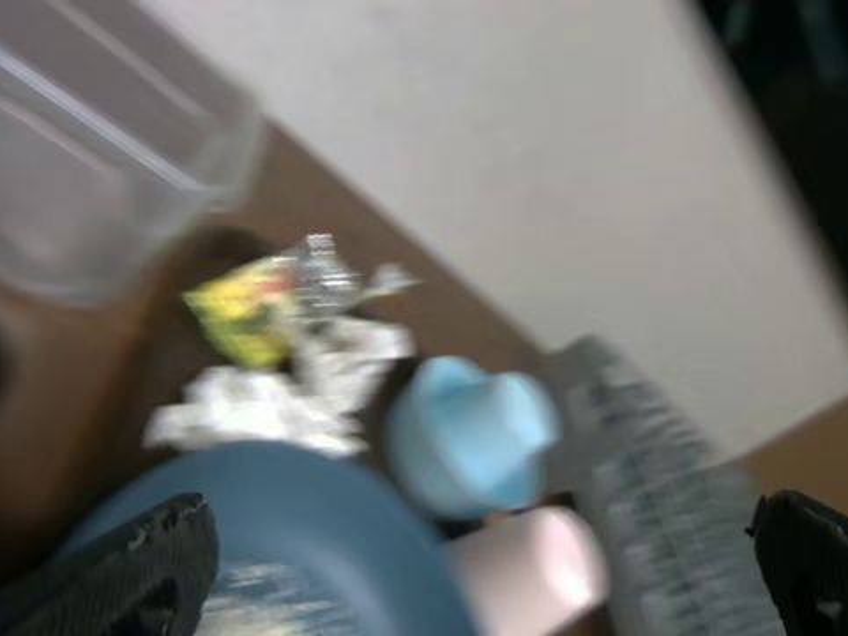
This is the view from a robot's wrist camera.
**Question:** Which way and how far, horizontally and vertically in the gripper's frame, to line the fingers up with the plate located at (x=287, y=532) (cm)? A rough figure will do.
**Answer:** The alignment correction needed for the plate located at (x=287, y=532) in gripper coordinates is 9 cm to the left and 14 cm down.

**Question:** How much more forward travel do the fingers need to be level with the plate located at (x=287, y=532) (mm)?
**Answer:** Approx. 128 mm.

